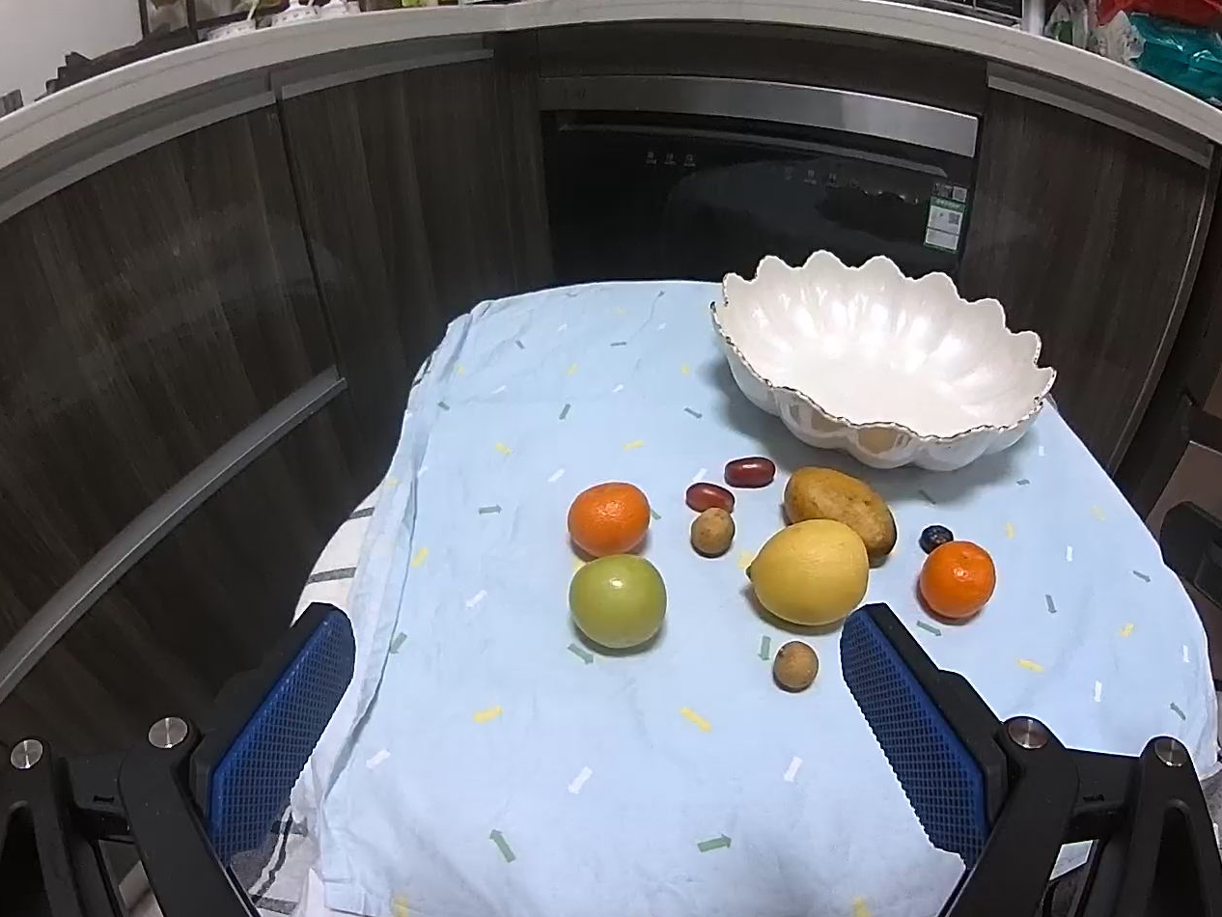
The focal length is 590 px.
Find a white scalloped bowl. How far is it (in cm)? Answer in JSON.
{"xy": [874, 364], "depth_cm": 48.4}
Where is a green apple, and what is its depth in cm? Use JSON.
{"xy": [617, 595], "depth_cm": 27.1}
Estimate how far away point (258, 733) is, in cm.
6.6
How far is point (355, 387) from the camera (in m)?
0.678
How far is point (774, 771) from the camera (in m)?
0.228
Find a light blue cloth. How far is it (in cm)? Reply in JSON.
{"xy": [537, 799], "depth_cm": 22.5}
